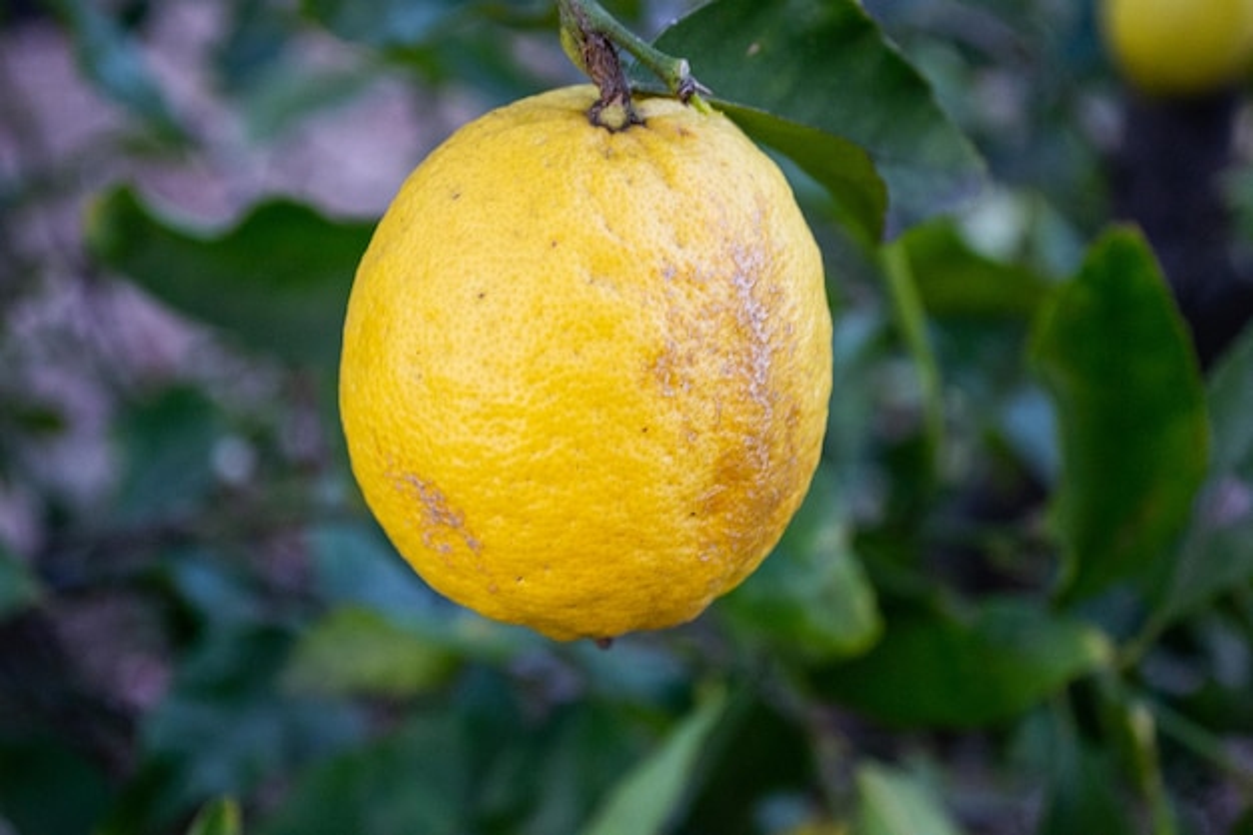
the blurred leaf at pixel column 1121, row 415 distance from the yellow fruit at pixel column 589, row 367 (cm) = 16.2
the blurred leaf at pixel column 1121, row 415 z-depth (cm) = 37.9
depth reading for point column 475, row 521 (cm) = 26.6
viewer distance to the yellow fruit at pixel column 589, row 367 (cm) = 25.8
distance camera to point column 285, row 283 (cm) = 40.3
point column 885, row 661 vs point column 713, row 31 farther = point column 885, row 661
